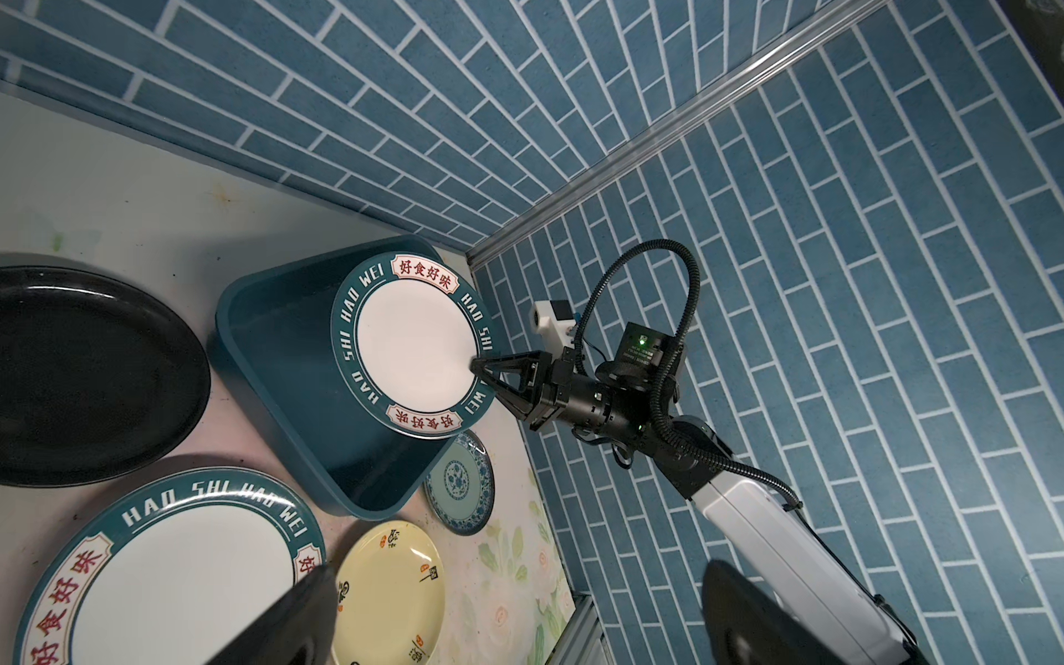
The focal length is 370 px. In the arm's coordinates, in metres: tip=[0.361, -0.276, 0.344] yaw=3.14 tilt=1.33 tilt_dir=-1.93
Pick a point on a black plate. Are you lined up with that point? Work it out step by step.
Black plate: at (105, 370)
Spot straight below the gripper: (99, 651)
Offset right in the image: about -0.082 m
Offset up in the image: about 0.158 m
Image right, in the arm's axes = (cos(yaw), sin(yaw)) = (cos(3.14), sin(3.14)) = (-1.000, 0.002)
Image up, in the arm's axes = (-sin(yaw), cos(yaw)) = (-0.002, -1.000)
Move = offset right * image right + offset up * image up = -0.082 * (-1.000, 0.002) + 0.158 * (-0.002, -1.000) = (0.082, -0.158) m
Target = tip + move = (0.361, -0.276) + (0.082, -0.158) = (0.443, -0.434) m
Length of the move = sqrt(0.082^2 + (-0.158)^2) = 0.178 m
Lined up (within 0.02 m)? 0.178 >= 0.02, so no
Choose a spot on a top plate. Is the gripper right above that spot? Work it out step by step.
Top plate: at (412, 328)
Spot straight below the gripper: (99, 651)
Offset right in the image: about 0.076 m
Offset up in the image: about 0.242 m
Image right, in the arm's axes = (cos(yaw), sin(yaw)) = (cos(3.14), sin(3.14)) = (-1.000, 0.002)
Image up, in the arm's axes = (-sin(yaw), cos(yaw)) = (-0.002, -1.000)
Move = offset right * image right + offset up * image up = 0.076 * (-1.000, 0.002) + 0.242 * (-0.002, -1.000) = (-0.076, -0.242) m
Target = tip + move = (0.361, -0.276) + (-0.076, -0.242) = (0.285, -0.518) m
Length of the move = sqrt((-0.076)^2 + (-0.242)^2) = 0.254 m
Lined up (within 0.02 m)? 0.254 >= 0.02, so no
